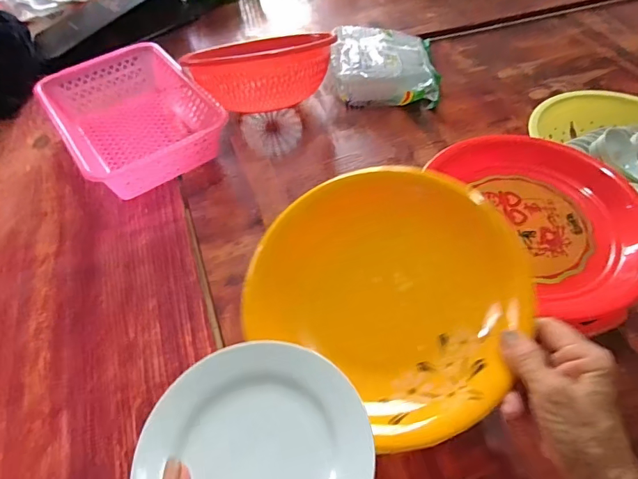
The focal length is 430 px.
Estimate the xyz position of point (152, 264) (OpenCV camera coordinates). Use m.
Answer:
(-0.219, 0.034, 0.569)

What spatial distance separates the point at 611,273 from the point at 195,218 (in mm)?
514

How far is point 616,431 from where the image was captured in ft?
0.906

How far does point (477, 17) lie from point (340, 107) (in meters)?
0.396

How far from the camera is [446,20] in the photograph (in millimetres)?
936

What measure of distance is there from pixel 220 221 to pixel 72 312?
8.52 inches

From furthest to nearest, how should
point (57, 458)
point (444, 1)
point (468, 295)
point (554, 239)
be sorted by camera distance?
1. point (444, 1)
2. point (554, 239)
3. point (57, 458)
4. point (468, 295)

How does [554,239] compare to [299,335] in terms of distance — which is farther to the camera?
[554,239]

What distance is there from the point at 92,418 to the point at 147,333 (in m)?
0.102

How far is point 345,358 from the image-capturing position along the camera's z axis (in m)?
0.386

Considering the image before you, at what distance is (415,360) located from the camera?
1.234 ft

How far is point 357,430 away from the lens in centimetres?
27.0

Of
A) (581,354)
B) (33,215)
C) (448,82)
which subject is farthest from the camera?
(448,82)

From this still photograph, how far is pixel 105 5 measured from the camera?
89.1cm

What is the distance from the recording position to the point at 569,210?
1.672 ft

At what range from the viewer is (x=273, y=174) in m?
0.691

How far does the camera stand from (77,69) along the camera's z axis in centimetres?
73.4

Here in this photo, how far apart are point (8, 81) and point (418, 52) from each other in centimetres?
75.9

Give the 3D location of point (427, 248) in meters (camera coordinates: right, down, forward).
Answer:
(0.101, 0.009, 0.401)

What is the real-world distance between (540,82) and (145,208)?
763 millimetres

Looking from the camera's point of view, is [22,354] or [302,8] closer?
[22,354]

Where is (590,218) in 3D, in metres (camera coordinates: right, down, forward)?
(0.316, -0.024, 0.502)

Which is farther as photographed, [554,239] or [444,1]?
[444,1]
